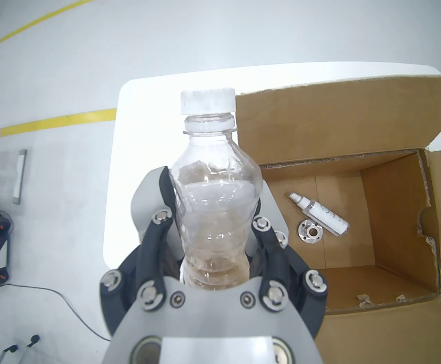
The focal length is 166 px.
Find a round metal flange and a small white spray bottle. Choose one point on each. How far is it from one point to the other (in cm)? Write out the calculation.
Round metal flange: pixel (309, 232), depth: about 37.9 cm
Small white spray bottle: pixel (320, 213), depth: about 35.7 cm
Difference in the image plane: about 5.1 cm
Depth difference = 37.9 - 35.7 = 2.2 cm
Total distance = sqrt(difference in the image plane^2 + depth difference^2) = sqrt(5.1^2 + 2.2^2) = 5.6 cm
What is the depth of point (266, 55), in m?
1.142
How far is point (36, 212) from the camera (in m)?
1.229
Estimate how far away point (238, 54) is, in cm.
117.3
